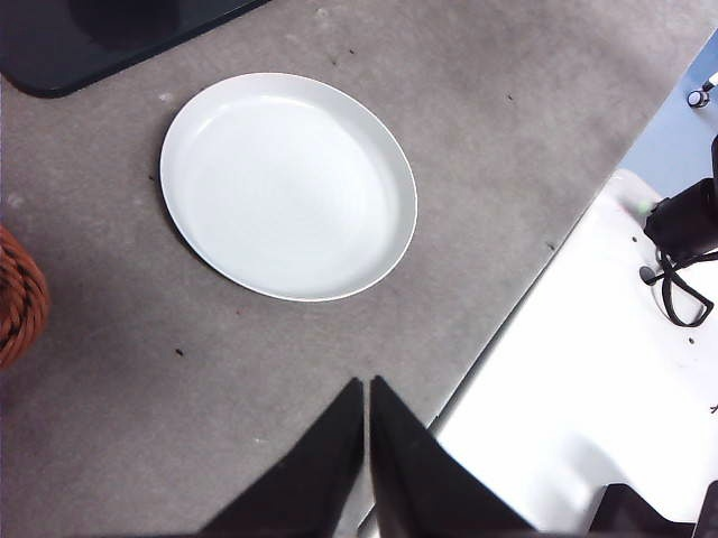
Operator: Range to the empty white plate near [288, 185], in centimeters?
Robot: 38.3 centimeters
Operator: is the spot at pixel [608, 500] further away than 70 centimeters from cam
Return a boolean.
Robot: false
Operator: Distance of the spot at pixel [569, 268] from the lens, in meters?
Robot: 0.458 meters
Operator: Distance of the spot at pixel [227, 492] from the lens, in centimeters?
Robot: 29.7 centimeters
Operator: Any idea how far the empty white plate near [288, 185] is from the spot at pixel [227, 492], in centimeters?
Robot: 21.3 centimeters
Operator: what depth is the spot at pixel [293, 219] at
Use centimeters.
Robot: 37.4 centimeters
